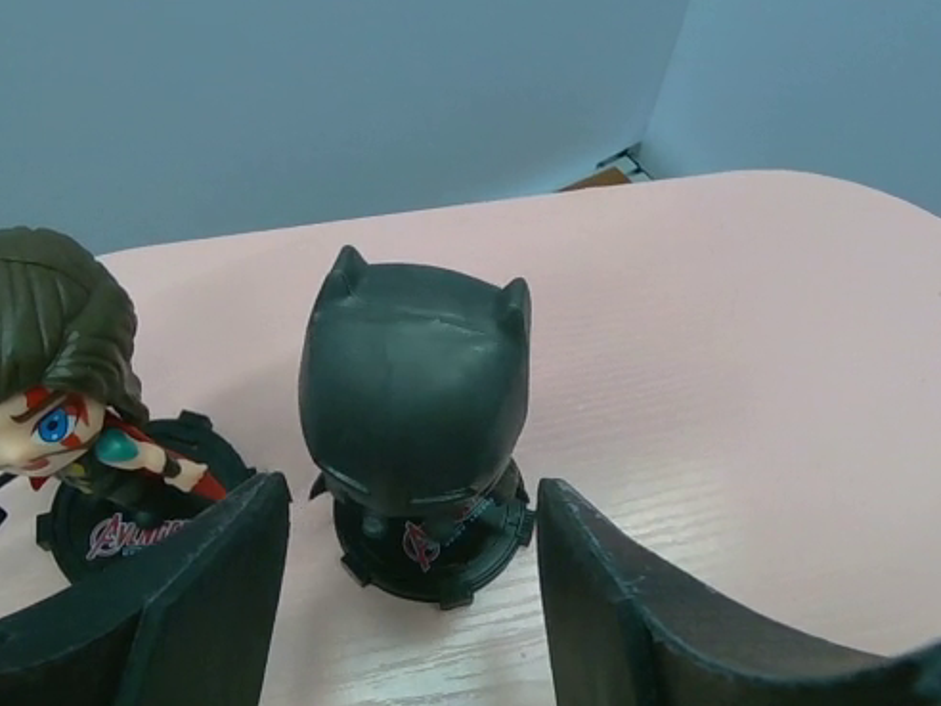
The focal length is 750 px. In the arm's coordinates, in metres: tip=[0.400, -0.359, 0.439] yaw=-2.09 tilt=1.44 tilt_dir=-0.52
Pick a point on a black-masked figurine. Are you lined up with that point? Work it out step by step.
Black-masked figurine: pixel (414, 400)
Spot straight below the gripper: (410, 490)
Offset right in the picture ≈ 0.000 m
Offset up in the picture ≈ 0.001 m
Picture right, in the arm's axes = (cos(yaw), sin(yaw)) = (cos(-2.09), sin(-2.09)) = (-0.496, -0.868)
Picture up, in the arm's axes = (-sin(yaw), cos(yaw)) = (0.868, -0.496)
Move = offset right × picture right + offset up × picture up = 0.000 × (-0.496, -0.868) + 0.001 × (0.868, -0.496) = (0.001, 0.000) m
New position = tip + move = (0.400, -0.359) + (0.001, 0.000) = (0.401, -0.359) m
Length of the move = √(0.001² + 0.000²) = 0.001 m
Lined up (within 0.02 m)? 0.001 < 0.02, so yes
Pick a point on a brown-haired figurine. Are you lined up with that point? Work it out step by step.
Brown-haired figurine: pixel (21, 362)
Spot straight below the gripper: (410, 490)
Offset right in the picture ≈ -0.068 m
Offset up in the picture ≈ 0.011 m
Picture right, in the arm's axes = (cos(yaw), sin(yaw)) = (cos(-2.09), sin(-2.09)) = (-0.496, -0.868)
Picture up, in the arm's axes = (-sin(yaw), cos(yaw)) = (0.868, -0.496)
Move = offset right × picture right + offset up × picture up = -0.068 × (-0.496, -0.868) + 0.011 × (0.868, -0.496) = (0.043, 0.054) m
New position = tip + move = (0.400, -0.359) + (0.043, 0.054) = (0.443, -0.305) m
Length of the move = √(0.043² + 0.054²) = 0.069 m
Lined up (within 0.02 m)? 0.069 ≥ 0.02, so no
